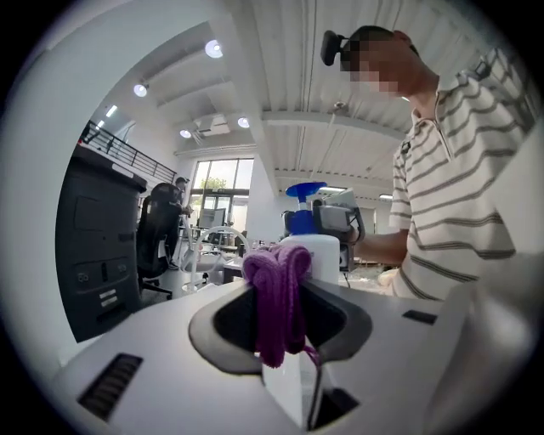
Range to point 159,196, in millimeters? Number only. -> 851
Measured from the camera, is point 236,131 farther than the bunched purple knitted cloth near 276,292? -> Yes.
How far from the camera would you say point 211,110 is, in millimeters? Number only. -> 3978
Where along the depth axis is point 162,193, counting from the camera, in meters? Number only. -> 0.879
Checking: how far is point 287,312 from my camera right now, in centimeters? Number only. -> 7.3
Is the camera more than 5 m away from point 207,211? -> No.
